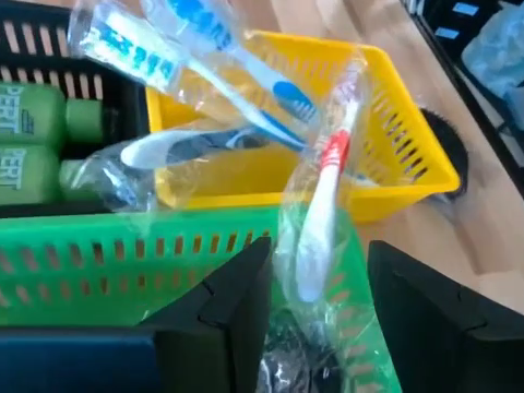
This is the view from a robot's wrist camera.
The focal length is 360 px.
Relative to the yellow basket at (407, 153), is the camera's pointing error a rightward one?
No.

Hooking the green basket at (69, 262) and towing it rightward across the picture would take it which way, away from the centre or toward the centre?
Toward the centre.

